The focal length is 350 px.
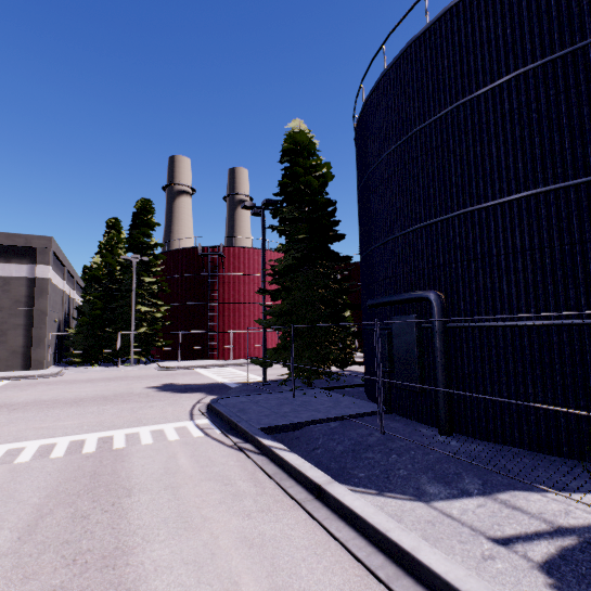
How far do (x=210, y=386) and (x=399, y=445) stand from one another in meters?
12.9

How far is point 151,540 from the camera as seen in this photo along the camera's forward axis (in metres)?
4.98

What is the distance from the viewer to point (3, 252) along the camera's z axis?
2712 centimetres

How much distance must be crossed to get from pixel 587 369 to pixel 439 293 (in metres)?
3.59

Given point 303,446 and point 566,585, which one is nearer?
point 566,585

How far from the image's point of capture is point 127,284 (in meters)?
34.2

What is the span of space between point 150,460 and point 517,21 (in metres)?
14.1

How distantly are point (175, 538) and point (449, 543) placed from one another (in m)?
4.06

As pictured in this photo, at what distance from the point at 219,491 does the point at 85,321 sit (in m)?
31.9

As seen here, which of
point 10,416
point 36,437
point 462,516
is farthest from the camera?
point 10,416

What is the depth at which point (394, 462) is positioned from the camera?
26.2 ft

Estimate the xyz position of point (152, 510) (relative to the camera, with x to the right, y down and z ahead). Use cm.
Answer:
(-244, 366, 584)

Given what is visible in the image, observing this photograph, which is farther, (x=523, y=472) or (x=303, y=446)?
(x=303, y=446)

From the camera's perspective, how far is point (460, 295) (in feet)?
31.6

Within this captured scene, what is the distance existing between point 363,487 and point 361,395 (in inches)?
334

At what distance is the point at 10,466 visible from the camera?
7843mm

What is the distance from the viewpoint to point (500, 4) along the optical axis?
9.17 m

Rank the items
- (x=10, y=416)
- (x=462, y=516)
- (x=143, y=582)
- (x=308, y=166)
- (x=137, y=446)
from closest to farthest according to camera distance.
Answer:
1. (x=143, y=582)
2. (x=462, y=516)
3. (x=137, y=446)
4. (x=10, y=416)
5. (x=308, y=166)

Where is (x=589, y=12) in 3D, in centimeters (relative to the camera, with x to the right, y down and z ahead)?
(657, -633, 793)

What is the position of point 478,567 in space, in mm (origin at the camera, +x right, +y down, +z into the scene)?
(2448, 3639, 4677)

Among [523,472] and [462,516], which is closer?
[462,516]

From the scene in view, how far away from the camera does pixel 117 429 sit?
10.8 meters

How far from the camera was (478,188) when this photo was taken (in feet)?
30.7
